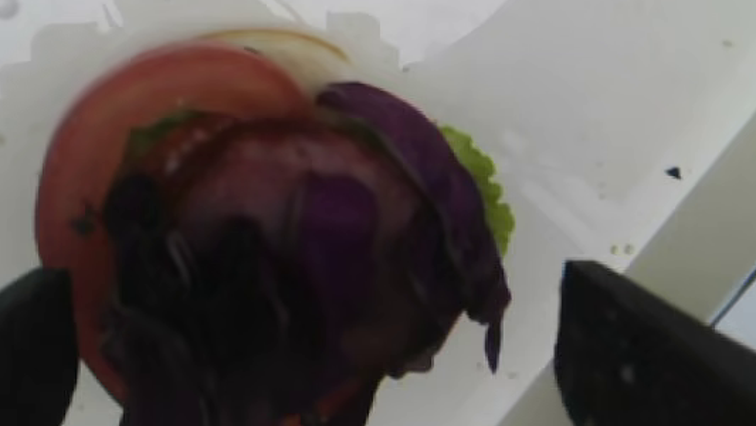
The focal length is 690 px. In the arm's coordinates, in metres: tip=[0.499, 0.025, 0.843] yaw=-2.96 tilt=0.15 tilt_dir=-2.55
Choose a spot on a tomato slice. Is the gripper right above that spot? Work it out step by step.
Tomato slice: at (203, 75)
Where the gripper would land: (311, 288)
Error right in the picture: about -0.019 m
Error up in the picture: about 0.037 m
Picture right, in the arm's axes = (cos(yaw), sin(yaw)) = (cos(-2.96), sin(-2.96)) = (-0.984, -0.181)
Picture up, in the arm's axes = (-sin(yaw), cos(yaw)) = (0.181, -0.984)
Move = error right * picture right + error up * picture up = -0.019 * (-0.984, -0.181) + 0.037 * (0.181, -0.984) = (0.025, -0.033) m
Target = tip + move = (0.499, 0.025) + (0.025, -0.033) = (0.524, -0.008) m
Length of the move = sqrt(0.025^2 + (-0.033)^2) = 0.041 m
Lined up (within 0.02 m)? 0.041 >= 0.02, so no
